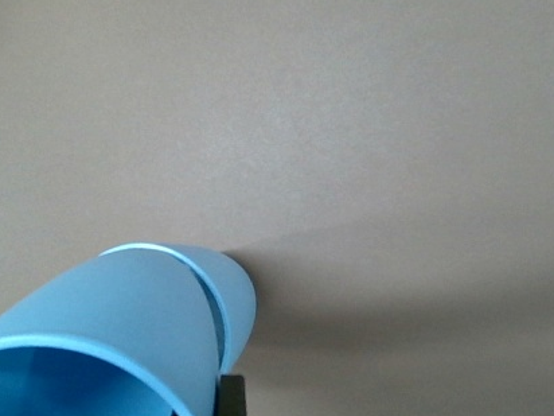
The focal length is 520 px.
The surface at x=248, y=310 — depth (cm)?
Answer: 27.5 centimeters.
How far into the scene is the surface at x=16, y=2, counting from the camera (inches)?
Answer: 13.2 inches.
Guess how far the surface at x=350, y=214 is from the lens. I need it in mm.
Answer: 298 millimeters.
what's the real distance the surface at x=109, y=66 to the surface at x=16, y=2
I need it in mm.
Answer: 81 millimeters.
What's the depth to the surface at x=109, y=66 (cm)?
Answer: 32.3 centimeters.
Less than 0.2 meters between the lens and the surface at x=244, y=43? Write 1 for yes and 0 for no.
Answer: 0
